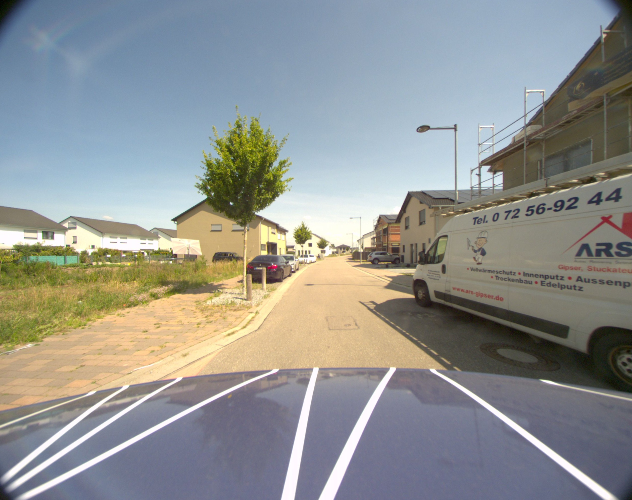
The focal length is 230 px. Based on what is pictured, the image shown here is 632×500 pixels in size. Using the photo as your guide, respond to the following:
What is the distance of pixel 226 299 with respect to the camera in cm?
794

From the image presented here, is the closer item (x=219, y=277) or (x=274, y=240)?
(x=219, y=277)

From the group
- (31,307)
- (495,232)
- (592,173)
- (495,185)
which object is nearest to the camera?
(495,232)

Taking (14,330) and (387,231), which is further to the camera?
(387,231)

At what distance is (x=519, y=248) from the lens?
353cm

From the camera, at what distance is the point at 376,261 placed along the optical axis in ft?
95.4

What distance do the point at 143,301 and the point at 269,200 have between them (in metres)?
4.90

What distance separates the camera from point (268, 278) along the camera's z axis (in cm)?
1116

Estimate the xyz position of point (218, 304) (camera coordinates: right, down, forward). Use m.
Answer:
(-3.14, 1.73, 7.25)

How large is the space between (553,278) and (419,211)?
20651 mm

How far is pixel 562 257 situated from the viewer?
2915 mm

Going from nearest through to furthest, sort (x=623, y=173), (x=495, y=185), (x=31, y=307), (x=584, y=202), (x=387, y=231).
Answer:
1. (x=623, y=173)
2. (x=584, y=202)
3. (x=31, y=307)
4. (x=495, y=185)
5. (x=387, y=231)

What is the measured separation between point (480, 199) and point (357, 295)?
8.49 m

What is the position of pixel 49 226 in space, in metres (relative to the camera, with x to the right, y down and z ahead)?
(-42.95, -3.79, 36.71)

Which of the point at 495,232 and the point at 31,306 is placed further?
the point at 31,306

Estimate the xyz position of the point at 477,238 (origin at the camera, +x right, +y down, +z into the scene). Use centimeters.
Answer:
(309, -22, 435)

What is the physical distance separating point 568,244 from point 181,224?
116ft

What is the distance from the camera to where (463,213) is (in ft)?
16.0

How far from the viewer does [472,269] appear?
4.41 m

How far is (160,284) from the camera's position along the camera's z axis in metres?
9.46

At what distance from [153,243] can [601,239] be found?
230ft

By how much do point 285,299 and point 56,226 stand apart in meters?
51.5

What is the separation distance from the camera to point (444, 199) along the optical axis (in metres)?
20.1
